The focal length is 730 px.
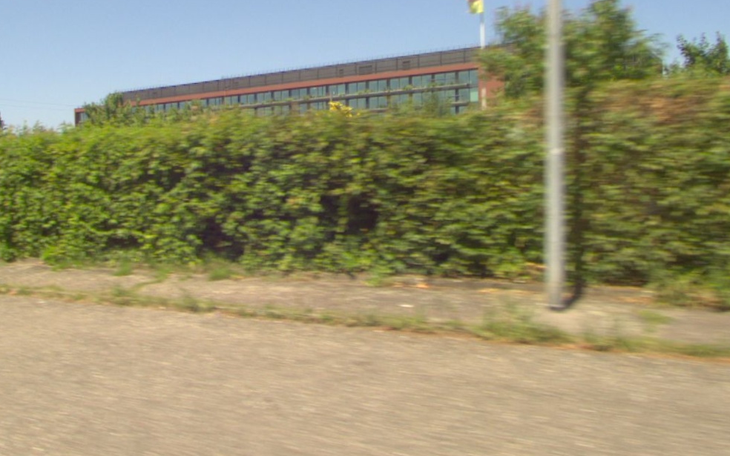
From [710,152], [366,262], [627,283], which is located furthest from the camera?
[366,262]

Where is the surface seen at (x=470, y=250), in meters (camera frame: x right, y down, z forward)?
(1.12, 0.23, 8.24)

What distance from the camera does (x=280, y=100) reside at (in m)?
9.07

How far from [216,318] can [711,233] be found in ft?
15.5

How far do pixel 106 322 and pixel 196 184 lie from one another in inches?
107

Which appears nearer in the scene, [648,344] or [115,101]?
[648,344]

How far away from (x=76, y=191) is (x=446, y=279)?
548 cm

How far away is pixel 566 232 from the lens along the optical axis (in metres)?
7.38

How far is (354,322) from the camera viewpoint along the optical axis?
271 inches

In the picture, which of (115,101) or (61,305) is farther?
(115,101)

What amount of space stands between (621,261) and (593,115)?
57.6 inches

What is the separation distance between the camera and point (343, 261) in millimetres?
8780

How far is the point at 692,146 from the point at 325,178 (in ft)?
12.4

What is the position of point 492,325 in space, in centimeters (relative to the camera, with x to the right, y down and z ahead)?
(106, 79, 650)

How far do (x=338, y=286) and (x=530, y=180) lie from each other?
7.68 ft

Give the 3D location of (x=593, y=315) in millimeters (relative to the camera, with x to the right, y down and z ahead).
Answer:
(1995, 744, 6942)

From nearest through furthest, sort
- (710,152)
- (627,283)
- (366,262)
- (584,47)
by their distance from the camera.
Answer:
1. (710,152)
2. (627,283)
3. (366,262)
4. (584,47)

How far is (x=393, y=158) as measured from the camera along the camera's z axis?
8413 mm

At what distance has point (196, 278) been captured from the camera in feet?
29.9

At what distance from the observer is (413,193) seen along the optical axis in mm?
8719

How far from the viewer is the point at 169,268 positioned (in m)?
9.56

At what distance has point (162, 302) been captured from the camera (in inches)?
307

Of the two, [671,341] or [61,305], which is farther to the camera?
[61,305]
